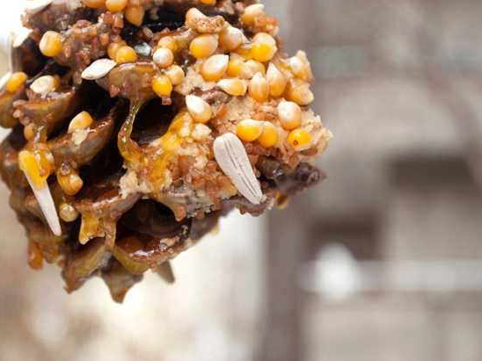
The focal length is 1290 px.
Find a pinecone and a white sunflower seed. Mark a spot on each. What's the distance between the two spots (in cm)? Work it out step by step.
Pinecone: at (145, 104), depth ≈ 32.2 cm
White sunflower seed: at (237, 166), depth ≈ 29.6 cm
Offset in the image plane ≈ 2.6 cm
Depth offset = 32.2 - 29.6 = 2.6 cm
Straight-line distance = √(offset in the image plane² + depth offset²) = √(2.6² + 2.6²) = 3.7 cm
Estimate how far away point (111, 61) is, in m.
0.307
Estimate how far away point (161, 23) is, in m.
0.324
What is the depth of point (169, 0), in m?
0.319
